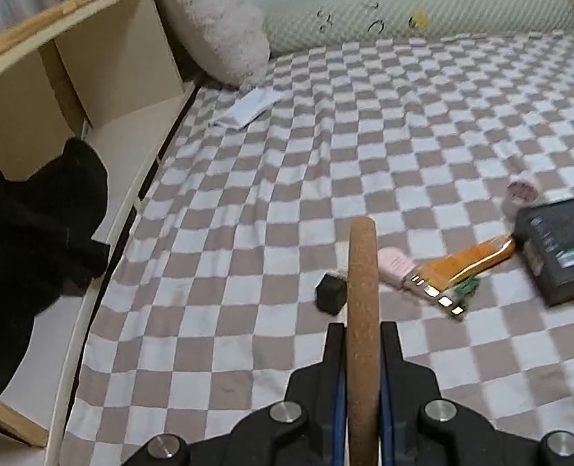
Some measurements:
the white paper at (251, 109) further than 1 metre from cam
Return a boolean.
false
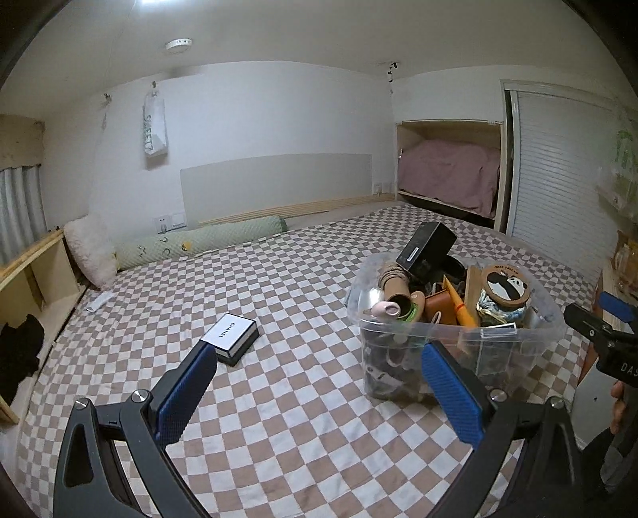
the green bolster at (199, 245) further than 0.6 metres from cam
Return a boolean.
true
